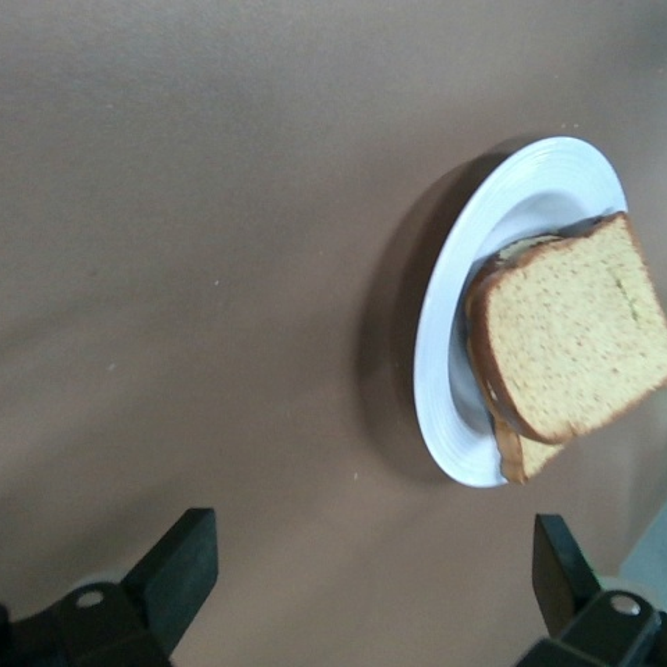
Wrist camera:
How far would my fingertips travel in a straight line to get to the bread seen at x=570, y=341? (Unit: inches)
7.6 inches
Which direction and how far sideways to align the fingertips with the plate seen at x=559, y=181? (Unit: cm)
9.7 centimeters right
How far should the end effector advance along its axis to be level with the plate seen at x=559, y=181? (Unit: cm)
16.2 centimeters
